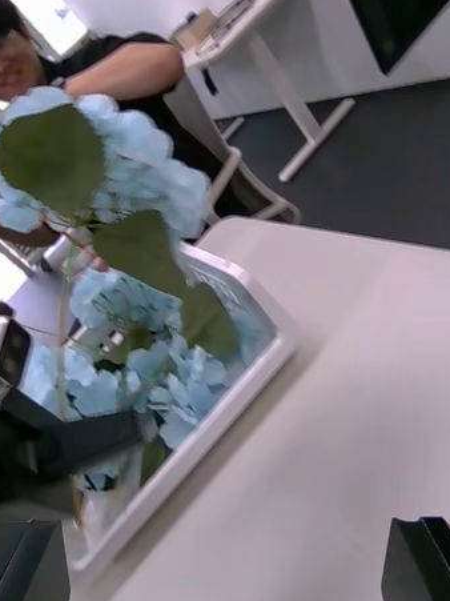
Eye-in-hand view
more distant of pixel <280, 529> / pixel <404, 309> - pixel <404, 309>
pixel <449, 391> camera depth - 0.454 m
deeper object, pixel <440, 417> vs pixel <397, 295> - pixel <397, 295>
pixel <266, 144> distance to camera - 2.740 m
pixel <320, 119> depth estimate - 2.485 m
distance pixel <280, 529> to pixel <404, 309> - 0.247 m
